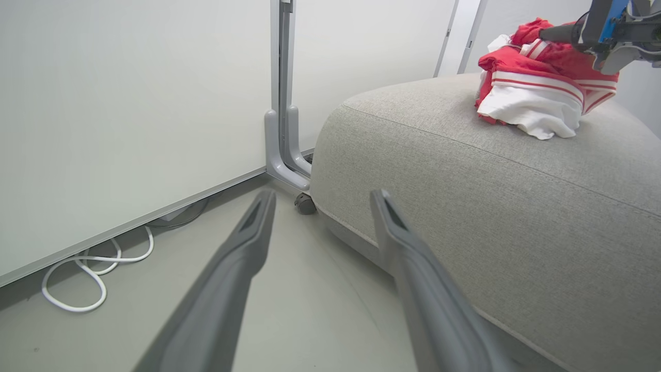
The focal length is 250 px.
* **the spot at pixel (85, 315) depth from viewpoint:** 0.411 m
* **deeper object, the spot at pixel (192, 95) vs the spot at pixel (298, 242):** The spot at pixel (298, 242)
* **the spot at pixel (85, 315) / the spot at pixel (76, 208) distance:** 0.186 m
